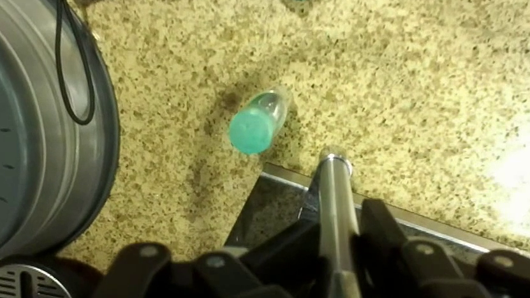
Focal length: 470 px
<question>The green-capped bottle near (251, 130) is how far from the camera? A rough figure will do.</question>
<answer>~24 centimeters</answer>
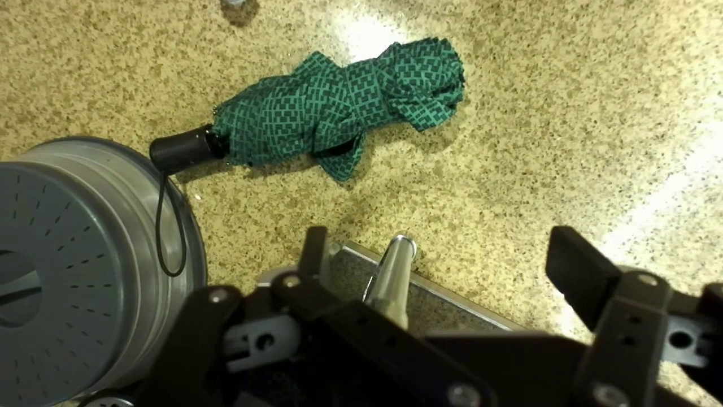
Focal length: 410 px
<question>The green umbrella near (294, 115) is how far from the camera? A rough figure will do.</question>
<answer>~32 centimeters</answer>
